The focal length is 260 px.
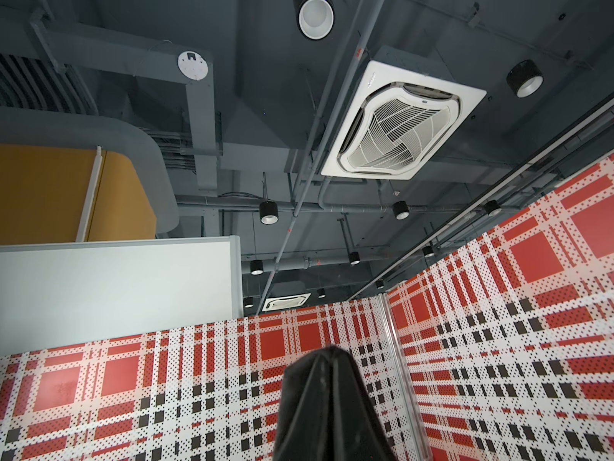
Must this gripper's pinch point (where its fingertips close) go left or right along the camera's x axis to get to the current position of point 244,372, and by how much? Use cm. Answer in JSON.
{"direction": "left", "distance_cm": 17.5}

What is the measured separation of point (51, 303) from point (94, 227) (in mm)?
745

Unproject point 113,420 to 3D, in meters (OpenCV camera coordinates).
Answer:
(-0.438, 0.406, 0.654)

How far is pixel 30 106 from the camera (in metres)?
1.55

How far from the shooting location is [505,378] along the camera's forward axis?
19.54 inches

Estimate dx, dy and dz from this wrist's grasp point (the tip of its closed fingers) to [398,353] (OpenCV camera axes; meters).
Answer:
(0.297, 0.330, 0.738)

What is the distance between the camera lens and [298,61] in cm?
212.3

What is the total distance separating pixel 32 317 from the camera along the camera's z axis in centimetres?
77.0

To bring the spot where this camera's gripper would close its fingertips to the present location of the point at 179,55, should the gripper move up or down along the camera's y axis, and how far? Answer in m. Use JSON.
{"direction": "up", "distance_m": 0.922}

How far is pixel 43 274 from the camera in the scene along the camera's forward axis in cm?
80.8

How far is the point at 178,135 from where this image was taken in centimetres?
199.1

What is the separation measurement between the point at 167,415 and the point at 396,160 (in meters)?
2.05

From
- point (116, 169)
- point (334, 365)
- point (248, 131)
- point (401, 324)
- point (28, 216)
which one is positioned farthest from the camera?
point (248, 131)

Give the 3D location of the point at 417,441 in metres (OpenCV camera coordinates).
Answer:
(0.329, 0.582, 0.740)

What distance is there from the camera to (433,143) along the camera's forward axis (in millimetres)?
1955

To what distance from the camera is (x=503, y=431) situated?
20.06 inches

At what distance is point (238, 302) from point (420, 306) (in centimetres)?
57.8

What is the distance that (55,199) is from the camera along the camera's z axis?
1.41 m

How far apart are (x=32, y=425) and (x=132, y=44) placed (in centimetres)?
152.1

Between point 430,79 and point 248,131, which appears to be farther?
point 248,131

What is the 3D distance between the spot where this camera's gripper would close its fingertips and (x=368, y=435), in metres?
0.04

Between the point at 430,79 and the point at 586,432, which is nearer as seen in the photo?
the point at 586,432

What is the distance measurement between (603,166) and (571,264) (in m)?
0.15

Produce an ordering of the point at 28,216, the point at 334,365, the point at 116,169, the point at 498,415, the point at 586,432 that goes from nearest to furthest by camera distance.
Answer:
1. the point at 334,365
2. the point at 586,432
3. the point at 498,415
4. the point at 28,216
5. the point at 116,169

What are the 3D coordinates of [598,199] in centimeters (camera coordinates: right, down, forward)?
(44.5, -4.4, 34.5)

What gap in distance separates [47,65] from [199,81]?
26.38 inches

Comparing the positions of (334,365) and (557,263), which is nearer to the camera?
(334,365)
